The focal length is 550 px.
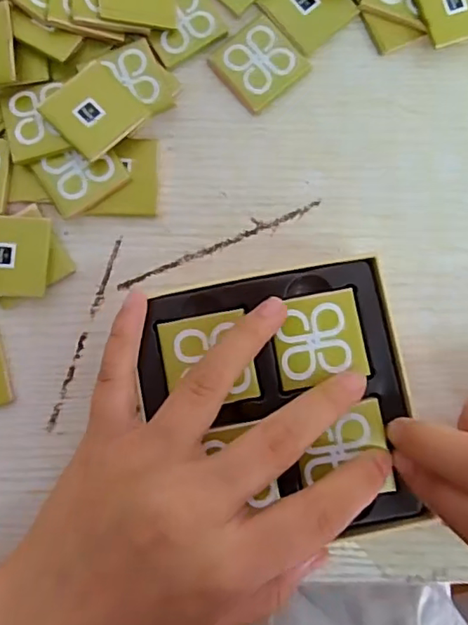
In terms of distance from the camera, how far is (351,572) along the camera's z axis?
0.833 ft

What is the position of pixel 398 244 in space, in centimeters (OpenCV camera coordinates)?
(7.7, -3.2, 25.7)

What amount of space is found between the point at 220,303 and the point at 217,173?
71 mm

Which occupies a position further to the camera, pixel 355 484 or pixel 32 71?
pixel 32 71

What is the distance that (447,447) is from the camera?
19.5cm

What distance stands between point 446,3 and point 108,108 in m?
0.164

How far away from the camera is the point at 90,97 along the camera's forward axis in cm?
23.6

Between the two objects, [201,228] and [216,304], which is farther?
[201,228]

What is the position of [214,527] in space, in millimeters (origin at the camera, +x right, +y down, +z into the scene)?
(-7, 69, 185)

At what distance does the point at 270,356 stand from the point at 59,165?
128 mm

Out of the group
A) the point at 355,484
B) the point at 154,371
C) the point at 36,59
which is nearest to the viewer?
the point at 355,484

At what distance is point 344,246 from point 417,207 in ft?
0.128

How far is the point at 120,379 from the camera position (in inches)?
8.08

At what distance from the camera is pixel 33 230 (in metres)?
0.242

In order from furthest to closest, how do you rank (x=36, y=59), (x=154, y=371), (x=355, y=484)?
(x=36, y=59) → (x=154, y=371) → (x=355, y=484)

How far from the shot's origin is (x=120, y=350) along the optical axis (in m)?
0.207

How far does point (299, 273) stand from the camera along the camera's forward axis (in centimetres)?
22.4

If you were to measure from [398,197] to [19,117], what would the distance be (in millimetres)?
179

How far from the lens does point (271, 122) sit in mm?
255

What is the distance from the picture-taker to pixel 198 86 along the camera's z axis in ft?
0.832

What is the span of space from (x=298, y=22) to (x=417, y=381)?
17.8 cm

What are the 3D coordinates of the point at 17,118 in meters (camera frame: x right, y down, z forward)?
(-0.099, -0.089, 0.240)

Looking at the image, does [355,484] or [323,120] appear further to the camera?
[323,120]
